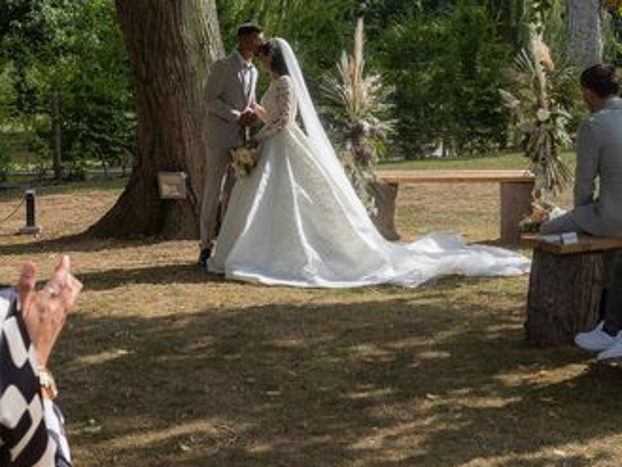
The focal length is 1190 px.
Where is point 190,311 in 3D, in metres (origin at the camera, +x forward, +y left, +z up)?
(8.93, 0.90, -0.57)

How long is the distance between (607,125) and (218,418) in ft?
10.0

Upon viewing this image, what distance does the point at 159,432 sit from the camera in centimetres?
602

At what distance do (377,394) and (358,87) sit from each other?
287 inches

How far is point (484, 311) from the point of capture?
346 inches

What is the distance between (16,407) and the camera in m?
1.66

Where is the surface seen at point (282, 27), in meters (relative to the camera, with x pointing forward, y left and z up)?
(28.65, 0.69, 4.99)

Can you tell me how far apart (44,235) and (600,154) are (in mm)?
8091

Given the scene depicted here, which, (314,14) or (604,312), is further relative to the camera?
(314,14)

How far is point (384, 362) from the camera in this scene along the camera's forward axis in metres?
7.31

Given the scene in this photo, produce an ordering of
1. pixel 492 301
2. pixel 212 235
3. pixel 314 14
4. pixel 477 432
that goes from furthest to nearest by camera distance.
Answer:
pixel 314 14, pixel 212 235, pixel 492 301, pixel 477 432

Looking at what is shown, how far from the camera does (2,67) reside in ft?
66.3

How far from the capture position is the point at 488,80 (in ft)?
103

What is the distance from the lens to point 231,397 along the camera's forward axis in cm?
658

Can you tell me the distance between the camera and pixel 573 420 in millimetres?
6064

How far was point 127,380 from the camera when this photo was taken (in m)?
6.99

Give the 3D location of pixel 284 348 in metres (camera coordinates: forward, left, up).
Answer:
(7.68, 0.17, -0.73)

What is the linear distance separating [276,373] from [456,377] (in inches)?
41.2

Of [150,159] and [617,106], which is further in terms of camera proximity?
[150,159]

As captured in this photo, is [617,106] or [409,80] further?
[409,80]

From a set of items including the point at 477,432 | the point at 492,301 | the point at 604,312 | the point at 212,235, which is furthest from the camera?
the point at 212,235

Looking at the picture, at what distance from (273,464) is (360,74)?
8394 millimetres

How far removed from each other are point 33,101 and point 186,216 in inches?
455
